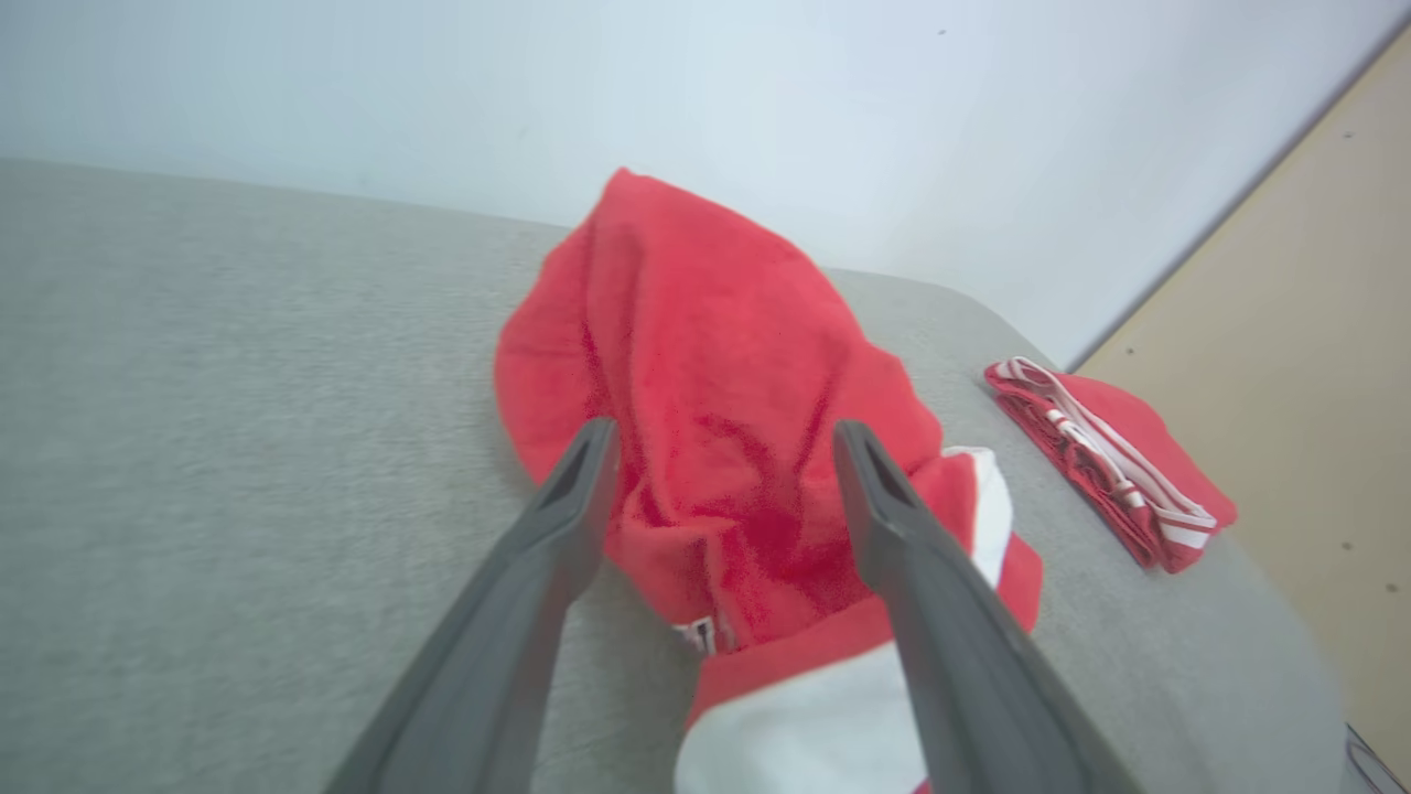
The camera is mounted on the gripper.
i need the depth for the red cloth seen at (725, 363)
5.8 inches

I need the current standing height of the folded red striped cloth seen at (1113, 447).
1.9 inches

